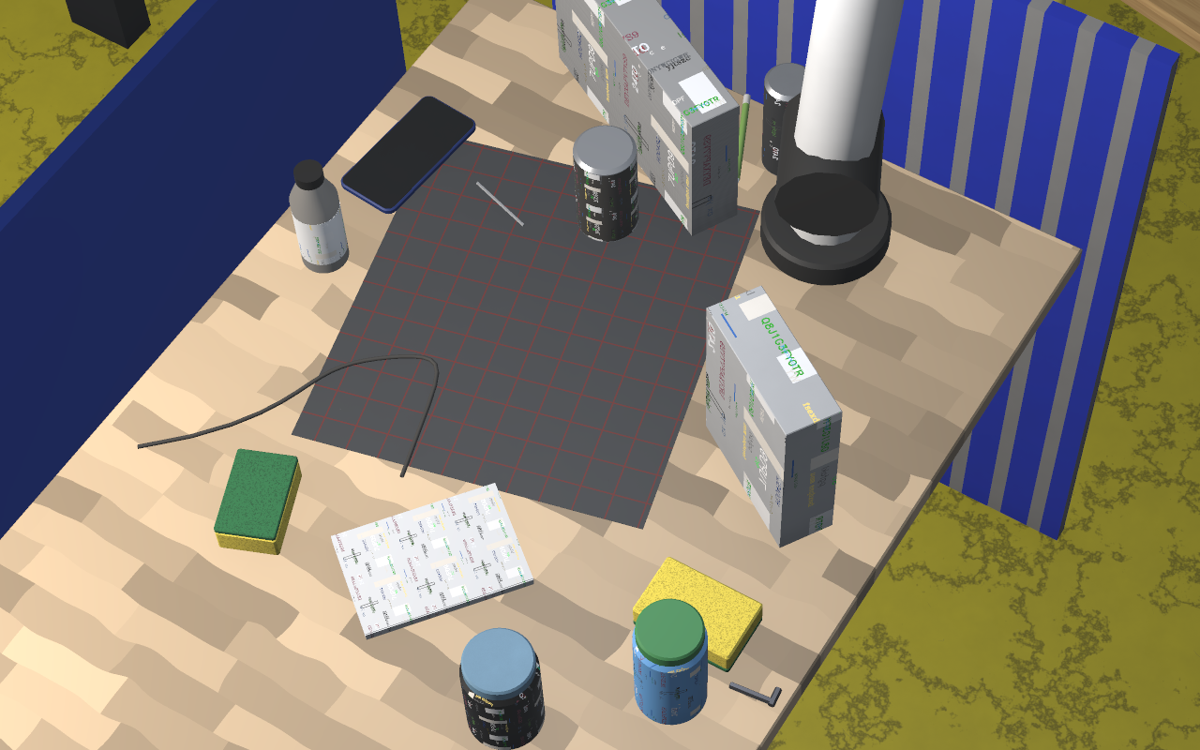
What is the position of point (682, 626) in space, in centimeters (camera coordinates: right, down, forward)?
(7.4, 22.6, 221.7)

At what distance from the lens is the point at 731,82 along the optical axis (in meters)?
2.971

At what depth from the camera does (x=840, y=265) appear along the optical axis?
8.386ft

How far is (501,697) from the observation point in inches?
87.00

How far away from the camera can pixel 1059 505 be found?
128.49 inches

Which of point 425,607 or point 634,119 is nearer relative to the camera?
point 425,607

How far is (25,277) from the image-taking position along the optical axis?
2561 millimetres

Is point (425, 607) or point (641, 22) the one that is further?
point (641, 22)

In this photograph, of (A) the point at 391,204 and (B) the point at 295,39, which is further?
(B) the point at 295,39

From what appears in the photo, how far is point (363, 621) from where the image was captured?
236.9cm

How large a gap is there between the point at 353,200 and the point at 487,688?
678mm

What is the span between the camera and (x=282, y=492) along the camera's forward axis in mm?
2422

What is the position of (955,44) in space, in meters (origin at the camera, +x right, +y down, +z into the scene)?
(0.388, -0.360, 2.690)

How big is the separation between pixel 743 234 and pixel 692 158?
0.466 feet

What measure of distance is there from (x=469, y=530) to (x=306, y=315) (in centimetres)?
32.4

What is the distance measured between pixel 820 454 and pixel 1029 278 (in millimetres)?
412

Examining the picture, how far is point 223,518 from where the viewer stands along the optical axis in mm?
2408
